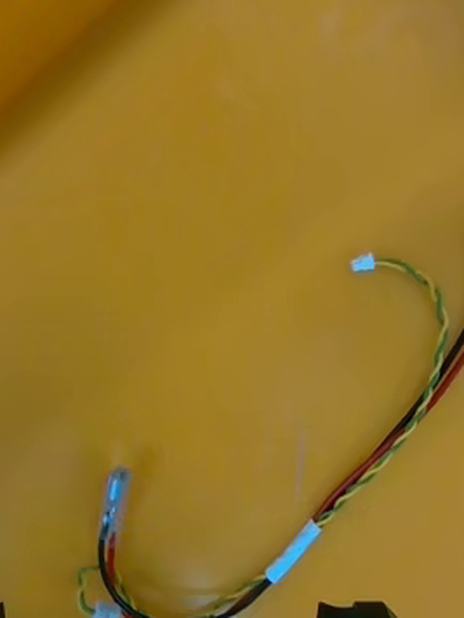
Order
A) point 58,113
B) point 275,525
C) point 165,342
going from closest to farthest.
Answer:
point 58,113
point 165,342
point 275,525

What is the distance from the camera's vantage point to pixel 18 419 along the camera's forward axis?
0.659 ft

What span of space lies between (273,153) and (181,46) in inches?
1.44

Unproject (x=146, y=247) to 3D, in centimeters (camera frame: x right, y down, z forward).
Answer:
(-2.4, -1.7, 18.7)

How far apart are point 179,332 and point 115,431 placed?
0.121 feet

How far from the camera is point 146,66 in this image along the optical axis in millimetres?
173

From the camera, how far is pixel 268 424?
0.207 m

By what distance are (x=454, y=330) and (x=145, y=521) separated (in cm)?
10.9

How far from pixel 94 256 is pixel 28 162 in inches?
1.21

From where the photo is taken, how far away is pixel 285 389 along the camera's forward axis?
0.204 m

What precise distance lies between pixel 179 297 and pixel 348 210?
2.03 inches

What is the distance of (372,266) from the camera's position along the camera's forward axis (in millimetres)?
192

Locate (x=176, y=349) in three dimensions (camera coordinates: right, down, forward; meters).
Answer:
(-0.016, 0.012, 0.197)

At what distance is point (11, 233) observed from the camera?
0.183 m

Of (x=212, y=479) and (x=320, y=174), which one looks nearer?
(x=320, y=174)

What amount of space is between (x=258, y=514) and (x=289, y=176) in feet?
0.343

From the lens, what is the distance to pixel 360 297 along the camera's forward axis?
19.7 cm

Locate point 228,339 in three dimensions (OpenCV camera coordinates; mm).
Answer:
(-1, 9, 197)

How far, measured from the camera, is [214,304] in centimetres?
19.4

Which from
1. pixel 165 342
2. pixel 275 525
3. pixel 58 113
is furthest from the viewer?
pixel 275 525

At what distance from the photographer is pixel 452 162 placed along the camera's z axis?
18.7 centimetres

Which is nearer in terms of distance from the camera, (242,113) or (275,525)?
(242,113)

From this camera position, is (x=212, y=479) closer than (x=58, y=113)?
No
